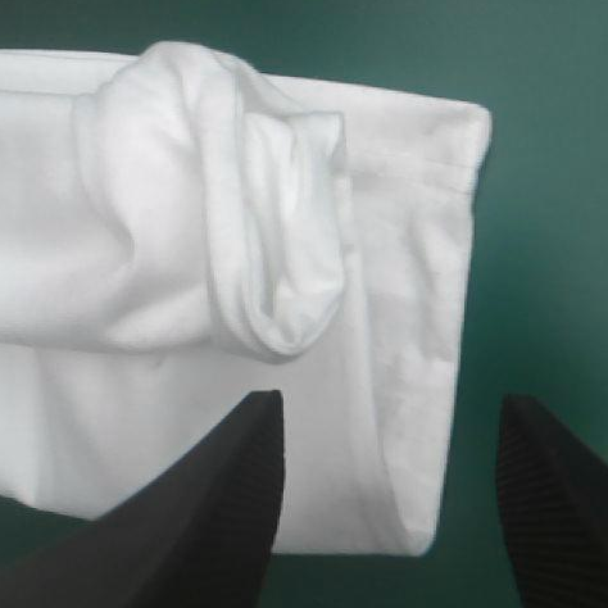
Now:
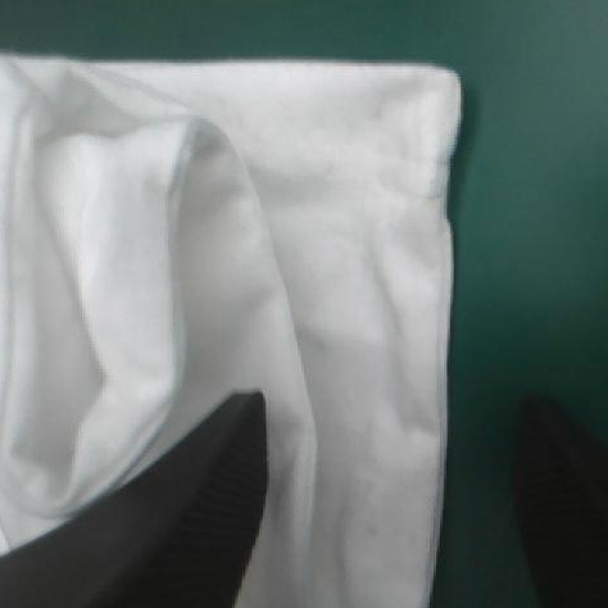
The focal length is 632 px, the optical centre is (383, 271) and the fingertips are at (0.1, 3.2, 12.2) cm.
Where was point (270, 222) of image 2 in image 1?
[353, 198]
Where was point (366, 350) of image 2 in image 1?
[399, 303]
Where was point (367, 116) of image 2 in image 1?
[421, 132]
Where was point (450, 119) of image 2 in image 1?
[484, 142]
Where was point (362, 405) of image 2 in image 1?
[392, 345]
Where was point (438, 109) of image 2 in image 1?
[479, 133]
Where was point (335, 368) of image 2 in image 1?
[375, 314]
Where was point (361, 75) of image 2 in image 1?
[424, 103]
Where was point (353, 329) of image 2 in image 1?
[389, 287]
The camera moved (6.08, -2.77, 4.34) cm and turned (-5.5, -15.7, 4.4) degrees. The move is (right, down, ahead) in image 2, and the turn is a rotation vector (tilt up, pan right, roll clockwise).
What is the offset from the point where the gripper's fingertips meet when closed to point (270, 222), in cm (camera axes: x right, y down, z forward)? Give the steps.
Same point in image 1: (353, 198)
Lens distortion: small
With the camera's turn undone = (353, 198) rotated by (5.5, 15.7, -4.4) degrees = (521, 129)
Parallax in x = 521 − 270 = 251 px
Pixels from centre = 521 − 383 = 138 px
Depth = (focal length × move right − pixels from centre × move ahead) / parallax = (632 × 6.08 − 138 × 4.34) / 251 = (3842.56 − 598.92) / 251 = 3243.64 / 251 = 12.9 cm
Right of the camera = (x − centre x) × depth / focal length = (270 − 383) × 12.9 / 632 = -2.3 cm
Down from the camera = (y − centre y) × depth / focal length = (222 − 271) × 12.9 / 632 = -1.0 cm
Offset = (right, down, depth) − fingertips = (-2.3, -1.0, 12.9) − (0.1, 3.2, 12.2) = (-2.4, -4.2, 0.7) cm
Would closing now pinch that exact spot? no
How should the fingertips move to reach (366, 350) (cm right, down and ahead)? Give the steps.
Same point in image 1: (399, 303)
Lens distortion: small
With the camera's turn undone = (399, 303) rotated by (5.5, 15.7, -4.4) degrees = (578, 234)
Parallax in x = 578 − 366 = 212 px
Pixels from centre = 578 − 383 = 195 px
Depth = (focal length × move right − pixels from centre × move ahead) / parallax = (632 × 6.08 − 195 × 4.34) / 212 = (3842.56 − 846.3) / 212 = 2996.26 / 212 = 14.1 cm
Right of the camera = (x − centre x) × depth / focal length = (366 − 383) × 14.1 / 632 = -0.4 cm
Down from the camera = (y − centre y) × depth / focal length = (350 − 271) × 14.1 / 632 = 1.8 cm
Offset = (right, down, depth) − fingertips = (-0.4, 1.8, 14.1) − (0.1, 3.2, 12.2) = (-0.5, -1.4, 1.9) cm
Would closing now pinch that exact spot? no
